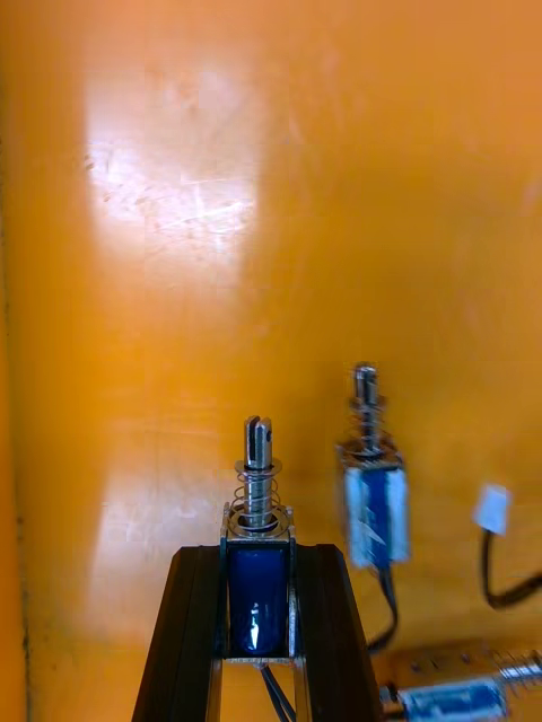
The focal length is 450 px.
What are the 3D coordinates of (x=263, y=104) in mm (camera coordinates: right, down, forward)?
(1, -57, 101)

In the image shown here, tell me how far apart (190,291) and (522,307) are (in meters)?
0.08

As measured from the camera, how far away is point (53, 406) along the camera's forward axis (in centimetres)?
12.3

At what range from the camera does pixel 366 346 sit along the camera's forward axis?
11.5cm

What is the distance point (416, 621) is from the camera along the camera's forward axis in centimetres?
13.7

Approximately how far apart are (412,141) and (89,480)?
12.4 cm

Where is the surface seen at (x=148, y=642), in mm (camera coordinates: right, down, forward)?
(-37, 97, 145)

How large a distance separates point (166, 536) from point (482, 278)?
0.11m

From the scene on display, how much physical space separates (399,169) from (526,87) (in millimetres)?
32

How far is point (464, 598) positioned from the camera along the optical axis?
0.13m

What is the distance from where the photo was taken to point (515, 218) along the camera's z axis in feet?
0.34

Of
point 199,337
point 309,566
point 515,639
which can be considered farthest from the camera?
point 515,639

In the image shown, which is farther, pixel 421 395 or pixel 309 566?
pixel 421 395

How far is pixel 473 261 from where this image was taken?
0.355 ft

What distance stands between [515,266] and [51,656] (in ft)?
0.61

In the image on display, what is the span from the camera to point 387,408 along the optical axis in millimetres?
119

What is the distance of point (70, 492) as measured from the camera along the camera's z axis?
131 mm

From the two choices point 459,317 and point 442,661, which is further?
point 442,661

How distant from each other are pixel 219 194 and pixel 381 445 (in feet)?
0.24

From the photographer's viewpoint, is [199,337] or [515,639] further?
[515,639]

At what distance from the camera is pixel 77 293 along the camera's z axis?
0.12m

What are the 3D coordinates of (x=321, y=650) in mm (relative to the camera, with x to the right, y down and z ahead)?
(10, 50, 72)

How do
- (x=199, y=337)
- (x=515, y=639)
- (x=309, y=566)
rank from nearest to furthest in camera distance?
(x=309, y=566) → (x=199, y=337) → (x=515, y=639)
